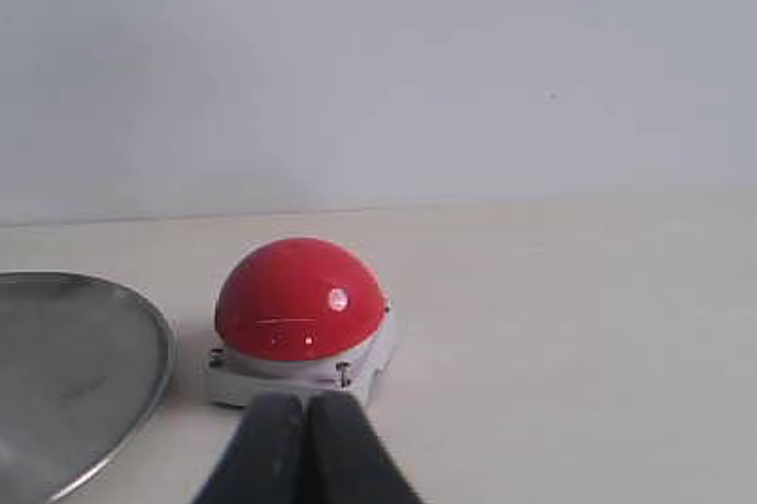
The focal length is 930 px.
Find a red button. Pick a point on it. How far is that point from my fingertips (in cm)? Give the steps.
Where the fingertips would meet: at (295, 449), depth: about 12.0 cm
Red button: at (299, 301), depth: about 46.5 cm
Forward = object depth - fingertip depth = 46.5 - 12.0 = 34.5 cm
Right of the fingertips: about 0.0 cm
Down from the fingertips: about 1.7 cm
Total distance = sqrt(forward^2 + right^2 + down^2) = sqrt(34.5^2 + 0.0^2 + 1.7^2) = 34.5 cm
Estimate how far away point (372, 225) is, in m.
0.681
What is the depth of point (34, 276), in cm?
61.2
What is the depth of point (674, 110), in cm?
64.9
